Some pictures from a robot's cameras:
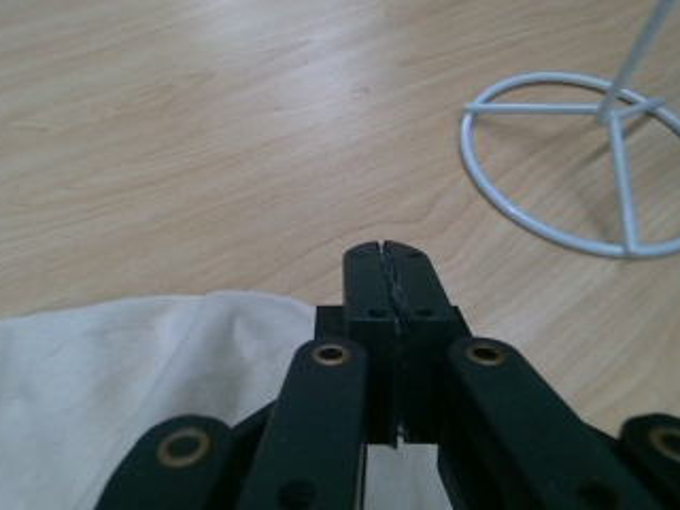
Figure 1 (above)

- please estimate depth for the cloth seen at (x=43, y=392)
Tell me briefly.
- The cloth seen at (x=43, y=392) sits about 166 mm away.
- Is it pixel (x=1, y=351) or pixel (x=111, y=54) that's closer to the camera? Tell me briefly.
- It looks like pixel (x=1, y=351) is nearer.
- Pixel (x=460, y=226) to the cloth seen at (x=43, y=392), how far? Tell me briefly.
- Just about 186 mm.
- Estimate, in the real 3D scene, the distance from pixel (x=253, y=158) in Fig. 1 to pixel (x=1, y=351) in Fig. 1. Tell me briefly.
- Around 140 mm, point to point.
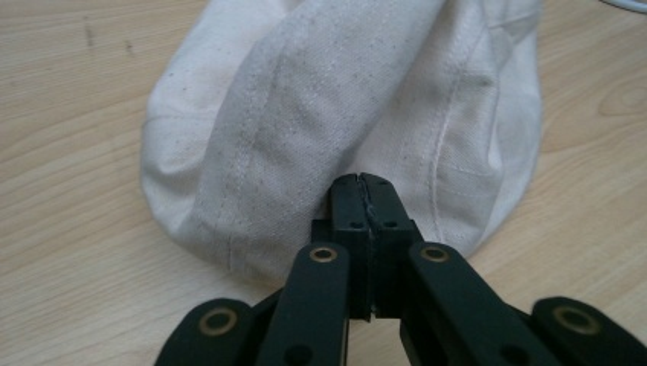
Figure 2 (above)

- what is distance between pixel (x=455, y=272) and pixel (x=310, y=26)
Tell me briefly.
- That's roughly 68 mm.
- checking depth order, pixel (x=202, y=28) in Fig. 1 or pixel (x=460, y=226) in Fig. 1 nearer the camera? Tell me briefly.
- Pixel (x=460, y=226) in Fig. 1, by the look of it.
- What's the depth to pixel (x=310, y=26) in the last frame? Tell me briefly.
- 85 mm from the camera.
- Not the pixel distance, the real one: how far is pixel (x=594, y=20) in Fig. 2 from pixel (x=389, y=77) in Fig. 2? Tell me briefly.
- Just about 246 mm.
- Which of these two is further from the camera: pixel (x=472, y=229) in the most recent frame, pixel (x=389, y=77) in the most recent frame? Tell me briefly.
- Farther: pixel (x=472, y=229) in the most recent frame
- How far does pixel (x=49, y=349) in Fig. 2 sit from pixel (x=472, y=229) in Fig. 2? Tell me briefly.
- About 173 mm.
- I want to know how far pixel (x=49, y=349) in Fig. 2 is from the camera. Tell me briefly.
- Its depth is about 125 mm.
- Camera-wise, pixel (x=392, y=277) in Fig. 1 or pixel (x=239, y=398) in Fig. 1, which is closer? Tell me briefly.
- Pixel (x=392, y=277) in Fig. 1 is the nearer one.
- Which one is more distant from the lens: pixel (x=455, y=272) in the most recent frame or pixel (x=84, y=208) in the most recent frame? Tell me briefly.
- It's pixel (x=84, y=208) in the most recent frame.
